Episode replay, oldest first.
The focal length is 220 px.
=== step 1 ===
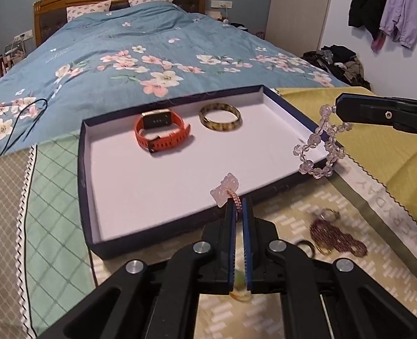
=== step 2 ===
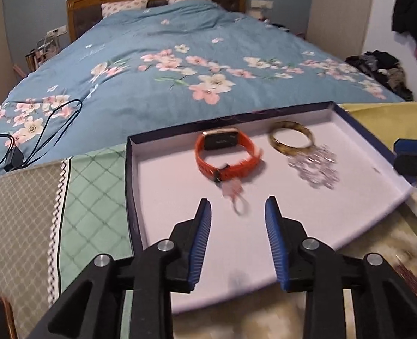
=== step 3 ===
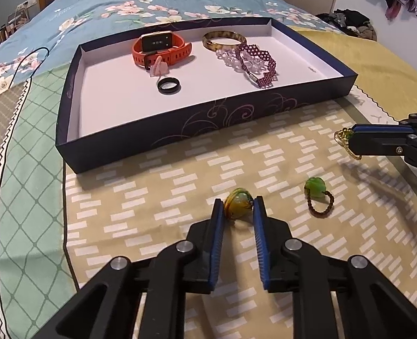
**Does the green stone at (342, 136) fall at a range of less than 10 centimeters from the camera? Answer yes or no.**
no

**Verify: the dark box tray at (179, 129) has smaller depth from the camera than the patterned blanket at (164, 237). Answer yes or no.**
no

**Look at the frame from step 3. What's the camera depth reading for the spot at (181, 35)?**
25.7 centimeters

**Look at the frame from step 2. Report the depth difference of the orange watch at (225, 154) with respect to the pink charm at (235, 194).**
4.0 centimeters

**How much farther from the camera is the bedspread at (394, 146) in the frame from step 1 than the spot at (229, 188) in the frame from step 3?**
14.7 centimeters

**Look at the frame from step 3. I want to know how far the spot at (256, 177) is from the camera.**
14.8 centimeters

